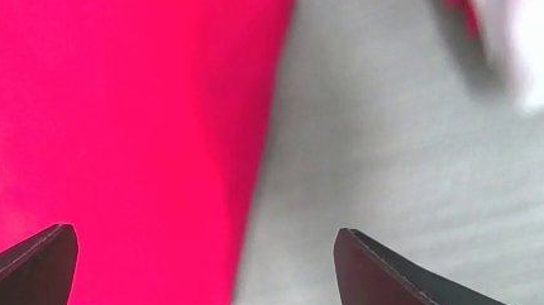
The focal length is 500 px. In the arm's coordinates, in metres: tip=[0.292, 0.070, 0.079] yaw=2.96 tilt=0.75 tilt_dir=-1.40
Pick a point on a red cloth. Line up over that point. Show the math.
Red cloth: at (38, 52)
Where the gripper would land: (250, 196)
Gap right in the picture ≈ -0.096 m
Gap up in the picture ≈ 0.060 m
Picture right, in the arm's axes = (cos(yaw), sin(yaw)) = (cos(2.96), sin(2.96)) = (-0.984, 0.181)
Picture up, in the arm's axes = (-sin(yaw), cos(yaw)) = (-0.181, -0.984)
Move = gap right × picture right + gap up × picture up = -0.096 × (-0.984, 0.181) + 0.060 × (-0.181, -0.984) = (0.084, -0.076) m
Target = tip + move = (0.292, 0.070) + (0.084, -0.076) = (0.376, -0.006) m
Distance to move = √(0.084² + (-0.076)²) = 0.113 m
Lined up before moving (within 0.02 m)? 0.113 ≥ 0.02, so no
